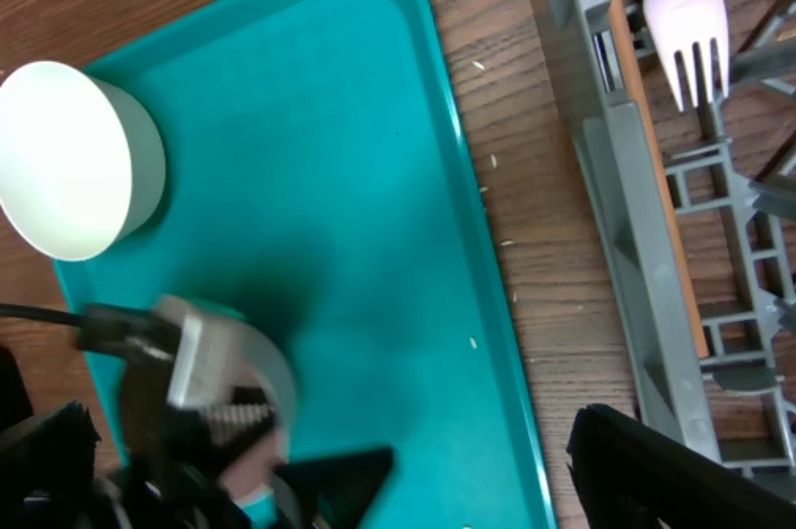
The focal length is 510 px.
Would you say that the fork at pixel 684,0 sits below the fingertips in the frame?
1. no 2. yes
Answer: 1
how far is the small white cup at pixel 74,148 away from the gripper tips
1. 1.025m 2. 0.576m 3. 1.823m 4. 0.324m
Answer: 4
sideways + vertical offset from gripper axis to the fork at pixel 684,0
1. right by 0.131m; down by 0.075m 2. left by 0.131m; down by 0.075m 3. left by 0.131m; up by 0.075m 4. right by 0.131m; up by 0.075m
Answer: 4
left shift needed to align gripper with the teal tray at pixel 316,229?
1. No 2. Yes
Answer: 2
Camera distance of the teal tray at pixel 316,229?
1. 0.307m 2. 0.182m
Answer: 1
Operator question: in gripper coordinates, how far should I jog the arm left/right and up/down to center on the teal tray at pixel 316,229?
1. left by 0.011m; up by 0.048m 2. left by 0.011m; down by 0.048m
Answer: 2
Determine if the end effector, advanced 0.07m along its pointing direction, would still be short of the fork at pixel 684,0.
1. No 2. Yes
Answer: 2
